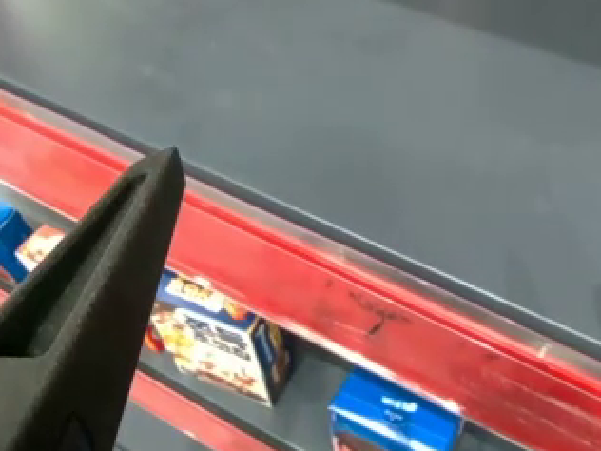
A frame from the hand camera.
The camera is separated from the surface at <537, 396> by 23 cm.
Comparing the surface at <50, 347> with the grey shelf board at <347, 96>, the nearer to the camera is the surface at <50, 347>.
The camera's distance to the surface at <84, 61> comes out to 32 cm.
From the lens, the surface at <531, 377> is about 23 cm away.
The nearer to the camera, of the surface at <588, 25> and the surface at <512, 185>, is the surface at <512, 185>.
